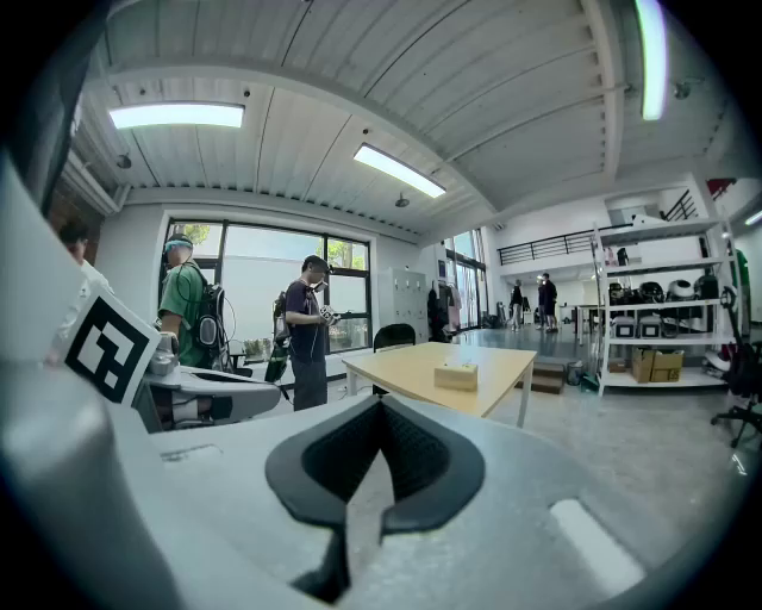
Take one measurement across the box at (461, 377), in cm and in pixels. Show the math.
Real size ≈ 16.7 cm
Opposite edges: (433, 377), (478, 377)
Size in pixels = 478 - 433 = 45 px
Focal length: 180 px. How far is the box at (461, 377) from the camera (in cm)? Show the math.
Distance = focal length · real size / size in pixels = 180 · 16.7 / 45 = 66.8 cm
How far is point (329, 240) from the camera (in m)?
2.95
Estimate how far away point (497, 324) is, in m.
4.98
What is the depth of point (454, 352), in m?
1.26
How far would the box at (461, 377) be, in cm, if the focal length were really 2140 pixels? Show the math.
Distance = focal length · real size / size in pixels = 2140 · 16.7 / 45 = 794.2 cm
